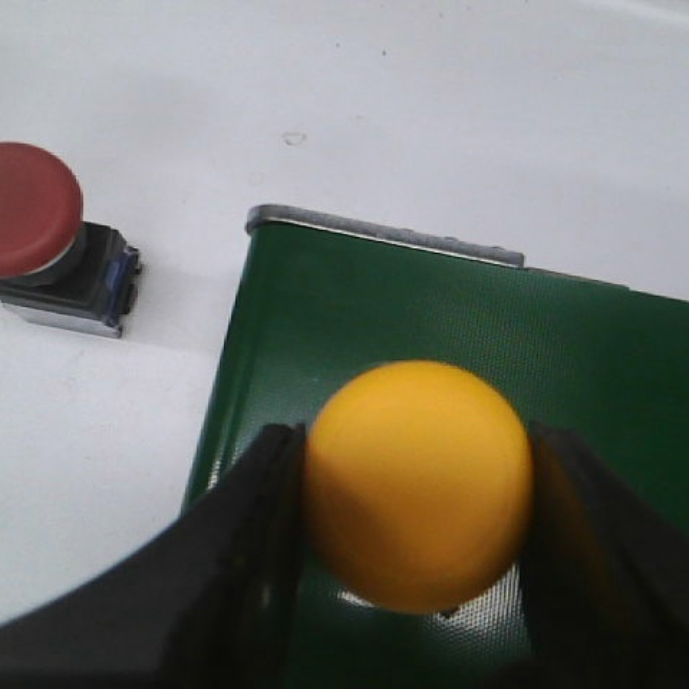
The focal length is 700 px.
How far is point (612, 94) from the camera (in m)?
0.31
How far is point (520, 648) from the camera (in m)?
0.17
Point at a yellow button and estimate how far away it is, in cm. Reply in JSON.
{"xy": [419, 470], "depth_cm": 11.4}
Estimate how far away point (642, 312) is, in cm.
20.6
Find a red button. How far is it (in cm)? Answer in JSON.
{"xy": [17, 194], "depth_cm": 18.7}
